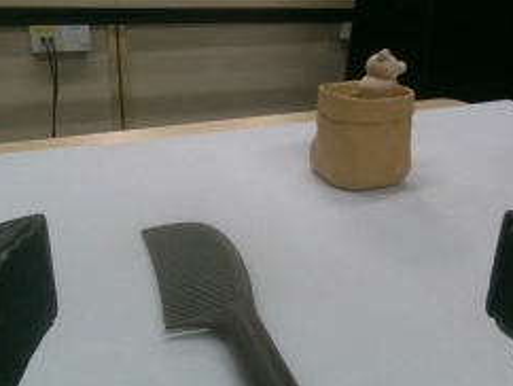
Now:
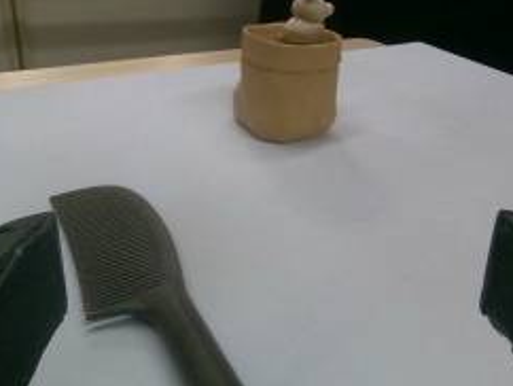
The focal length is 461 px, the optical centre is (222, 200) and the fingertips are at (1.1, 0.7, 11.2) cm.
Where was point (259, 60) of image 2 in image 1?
[333, 114]
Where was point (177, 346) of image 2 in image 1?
[243, 355]
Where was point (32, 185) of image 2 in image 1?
[125, 221]
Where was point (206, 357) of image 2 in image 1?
[270, 364]
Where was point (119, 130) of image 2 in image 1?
[204, 177]
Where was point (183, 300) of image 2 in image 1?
[252, 317]
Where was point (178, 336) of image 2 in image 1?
[245, 346]
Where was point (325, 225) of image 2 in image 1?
[395, 265]
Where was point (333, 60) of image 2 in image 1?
[406, 112]
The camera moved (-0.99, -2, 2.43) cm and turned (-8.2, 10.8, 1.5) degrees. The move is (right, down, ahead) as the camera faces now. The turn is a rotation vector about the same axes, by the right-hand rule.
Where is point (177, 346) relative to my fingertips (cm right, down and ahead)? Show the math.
Match in image 1: (243, 355)
Lens distortion: small
Without the rotation = (243, 355) rotated by (8.2, -10.8, -1.5) degrees = (159, 286)
Parallax in y = 286 - 346 = -60 px
Pixels from centre = 286 - 200 = 86 px
Depth = (focal length * move down - pixels from centre * move ahead) / parallax = (461 * (-2) - 86 * 2.43) / (-60) = (-922 - 208.98) / (-60) = -1130.98 / (-60) = 18.8 cm
Right of the camera = (x - centre x) * depth / focal length = (177 - 222) * 18.8 / 461 = -1.8 cm
Down from the camera = (y - centre y) * depth / focal length = (346 - 200) * 18.8 / 461 = 6.0 cm
Offset = (right, down, depth) - fingertips = (-1.8, 6.0, 18.8) - (1.1, 0.7, 11.2) = (-2.9, 5.3, 7.6) cm
Would the fingertips close on that exact spot? no
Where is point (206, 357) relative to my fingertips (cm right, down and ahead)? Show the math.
Match in image 1: (270, 364)
Lens distortion: small
Without the rotation = (270, 364) rotated by (8.2, -10.8, -1.5) degrees = (186, 292)
Parallax in y = 292 - 357 = -65 px
Pixels from centre = 292 - 200 = 92 px
Depth = (focal length * move down - pixels from centre * move ahead) / parallax = (461 * (-2) - 92 * 2.43) / (-65) = (-922 - 223.56) / (-65) = -1145.56 / (-65) = 17.6 cm
Right of the camera = (x - centre x) * depth / focal length = (206 - 222) * 17.6 / 461 = -0.6 cm
Down from the camera = (y - centre y) * depth / focal length = (357 - 200) * 17.6 / 461 = 6.0 cm
Offset = (right, down, depth) - fingertips = (-0.6, 6.0, 17.6) - (1.1, 0.7, 11.2) = (-1.7, 5.3, 6.4) cm
Would the fingertips close on that exact spot? no
